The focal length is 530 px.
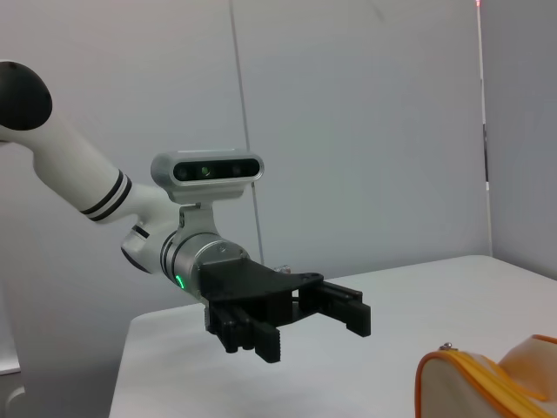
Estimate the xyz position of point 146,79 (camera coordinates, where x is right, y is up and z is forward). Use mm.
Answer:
(-221, 209, 850)

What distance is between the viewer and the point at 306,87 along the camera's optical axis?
2.942ft

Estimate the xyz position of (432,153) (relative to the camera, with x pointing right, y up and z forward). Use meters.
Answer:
(0.269, 0.103, 0.958)

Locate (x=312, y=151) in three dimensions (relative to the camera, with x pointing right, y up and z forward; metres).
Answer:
(0.048, 0.102, 0.920)

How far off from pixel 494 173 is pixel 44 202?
0.777 meters

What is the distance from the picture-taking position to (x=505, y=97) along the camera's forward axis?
0.905 meters

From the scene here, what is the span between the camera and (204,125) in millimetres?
878

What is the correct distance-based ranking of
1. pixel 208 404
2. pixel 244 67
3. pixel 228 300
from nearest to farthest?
pixel 228 300 < pixel 208 404 < pixel 244 67

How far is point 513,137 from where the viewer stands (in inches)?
35.42

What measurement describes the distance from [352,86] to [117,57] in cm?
39.0

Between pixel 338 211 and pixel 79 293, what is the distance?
1.530 feet

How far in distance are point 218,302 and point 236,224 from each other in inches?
21.90

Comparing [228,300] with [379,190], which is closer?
[228,300]

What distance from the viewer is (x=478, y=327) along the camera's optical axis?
27.53 inches

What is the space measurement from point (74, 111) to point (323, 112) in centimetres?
40.5

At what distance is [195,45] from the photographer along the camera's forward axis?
852 mm

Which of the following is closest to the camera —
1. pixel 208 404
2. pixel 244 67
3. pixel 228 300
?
pixel 228 300

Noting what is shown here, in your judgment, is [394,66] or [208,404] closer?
[208,404]

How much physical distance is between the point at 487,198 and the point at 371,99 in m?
0.293

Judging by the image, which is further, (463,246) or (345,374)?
(463,246)

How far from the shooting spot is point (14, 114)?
18.31 inches

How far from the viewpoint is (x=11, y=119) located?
1.525ft

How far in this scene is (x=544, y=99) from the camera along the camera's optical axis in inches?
32.22
